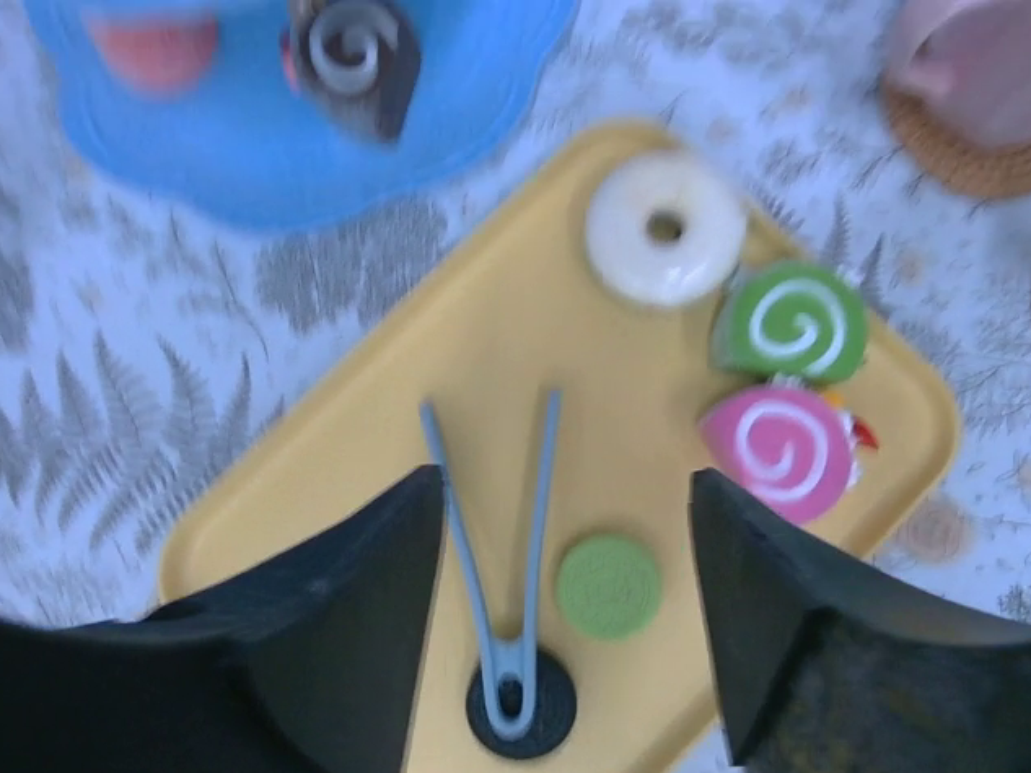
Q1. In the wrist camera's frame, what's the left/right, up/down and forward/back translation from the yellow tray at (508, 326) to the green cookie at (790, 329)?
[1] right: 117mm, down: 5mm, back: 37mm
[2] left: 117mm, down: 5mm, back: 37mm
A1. [1]

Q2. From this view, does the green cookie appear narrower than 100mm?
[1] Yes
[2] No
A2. [1]

